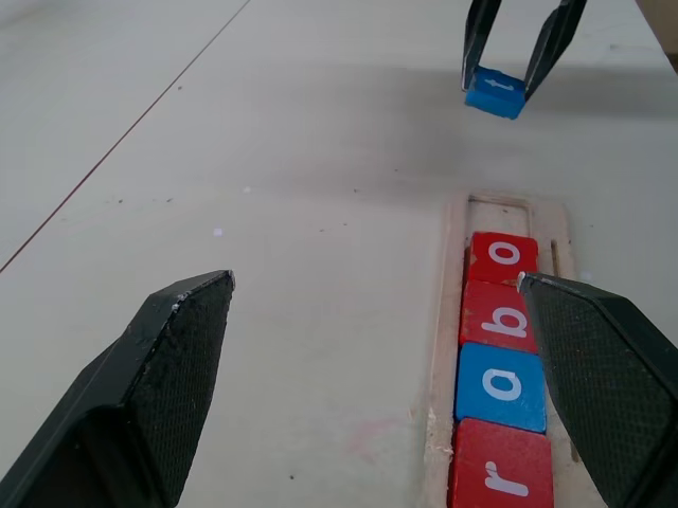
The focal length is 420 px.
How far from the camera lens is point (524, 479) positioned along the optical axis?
0.438ft

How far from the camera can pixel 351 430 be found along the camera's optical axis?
0.152 metres

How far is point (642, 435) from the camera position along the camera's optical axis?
63 mm

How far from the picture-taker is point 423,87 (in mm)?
303

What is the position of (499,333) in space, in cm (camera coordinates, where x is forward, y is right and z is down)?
(16.9, 6.6, 3.1)

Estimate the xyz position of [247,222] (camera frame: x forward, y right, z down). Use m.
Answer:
(0.218, -0.047, -0.018)

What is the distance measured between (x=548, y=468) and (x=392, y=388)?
2.27 inches

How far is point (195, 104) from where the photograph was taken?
11.60 inches

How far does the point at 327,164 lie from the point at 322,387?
13.6cm

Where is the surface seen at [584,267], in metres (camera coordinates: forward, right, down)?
(0.201, 0.120, 0.005)

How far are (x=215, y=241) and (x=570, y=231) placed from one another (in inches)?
7.23

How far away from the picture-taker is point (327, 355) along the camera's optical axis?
0.558ft

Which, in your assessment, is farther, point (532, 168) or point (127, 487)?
point (532, 168)

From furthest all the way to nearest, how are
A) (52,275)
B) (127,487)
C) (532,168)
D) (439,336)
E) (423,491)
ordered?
(532,168), (52,275), (439,336), (423,491), (127,487)

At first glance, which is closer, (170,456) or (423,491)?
(170,456)

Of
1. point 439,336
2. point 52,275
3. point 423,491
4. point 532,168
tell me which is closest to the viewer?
point 423,491

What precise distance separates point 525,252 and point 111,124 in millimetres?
271

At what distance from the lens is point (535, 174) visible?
0.801 ft

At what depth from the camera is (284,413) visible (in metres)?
0.155

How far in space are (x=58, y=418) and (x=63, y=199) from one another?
221mm

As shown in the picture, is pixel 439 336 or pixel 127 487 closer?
pixel 127 487

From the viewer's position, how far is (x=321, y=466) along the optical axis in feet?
0.472

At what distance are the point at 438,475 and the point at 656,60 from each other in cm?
38.4
